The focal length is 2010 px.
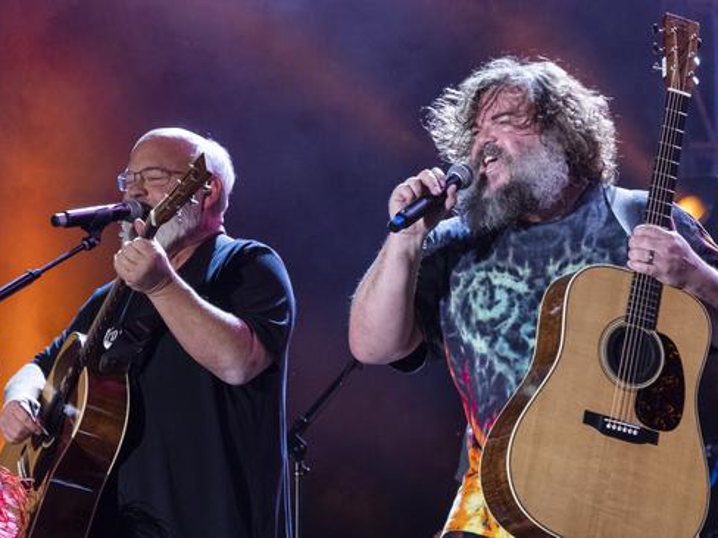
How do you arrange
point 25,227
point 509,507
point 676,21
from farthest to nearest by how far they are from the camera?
point 25,227, point 676,21, point 509,507

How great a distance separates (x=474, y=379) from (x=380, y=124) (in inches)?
309

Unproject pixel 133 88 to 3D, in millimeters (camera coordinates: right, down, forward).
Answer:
(-1473, -1175, 13086)

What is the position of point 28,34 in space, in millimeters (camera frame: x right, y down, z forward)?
(-2121, -1507, 12871)

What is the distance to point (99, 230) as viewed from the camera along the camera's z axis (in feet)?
22.2

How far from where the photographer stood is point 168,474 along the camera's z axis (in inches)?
254

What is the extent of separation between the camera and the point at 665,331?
5.15 metres

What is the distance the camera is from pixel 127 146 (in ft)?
42.7

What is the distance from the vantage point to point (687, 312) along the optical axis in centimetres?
520

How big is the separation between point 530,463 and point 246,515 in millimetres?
1812

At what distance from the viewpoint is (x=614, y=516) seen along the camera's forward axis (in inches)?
188

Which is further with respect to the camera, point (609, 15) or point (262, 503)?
point (609, 15)

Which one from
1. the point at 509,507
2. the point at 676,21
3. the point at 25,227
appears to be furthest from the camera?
the point at 25,227

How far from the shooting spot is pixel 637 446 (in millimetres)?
4895

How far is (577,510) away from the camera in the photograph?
15.6ft

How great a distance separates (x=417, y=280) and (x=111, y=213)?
1196mm

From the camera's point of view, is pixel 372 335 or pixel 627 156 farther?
pixel 627 156

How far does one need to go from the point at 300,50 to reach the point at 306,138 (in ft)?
1.96

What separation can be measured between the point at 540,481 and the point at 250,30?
885 cm

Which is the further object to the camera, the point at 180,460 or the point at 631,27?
the point at 631,27

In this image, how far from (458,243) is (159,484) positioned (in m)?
1.23

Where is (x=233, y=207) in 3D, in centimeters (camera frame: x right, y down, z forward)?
(-84, -41, 1336)

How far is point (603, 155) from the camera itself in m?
6.50
